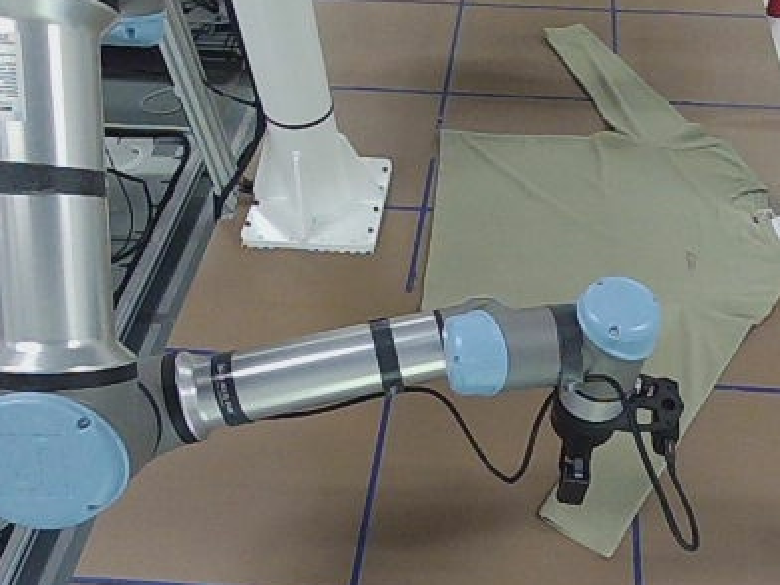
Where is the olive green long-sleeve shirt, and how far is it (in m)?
(657, 197), 1.500 m
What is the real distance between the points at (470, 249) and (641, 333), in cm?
81.4
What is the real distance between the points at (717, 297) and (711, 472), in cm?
36.6
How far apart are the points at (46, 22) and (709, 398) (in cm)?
100.3
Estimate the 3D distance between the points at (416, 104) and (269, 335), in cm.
71.9
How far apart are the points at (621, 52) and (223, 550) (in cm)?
147.5
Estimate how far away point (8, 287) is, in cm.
56.4
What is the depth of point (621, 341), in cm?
64.2
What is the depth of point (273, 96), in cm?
123.2
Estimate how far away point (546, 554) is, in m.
1.057
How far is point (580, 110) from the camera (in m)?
1.677
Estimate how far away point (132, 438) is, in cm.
61.8
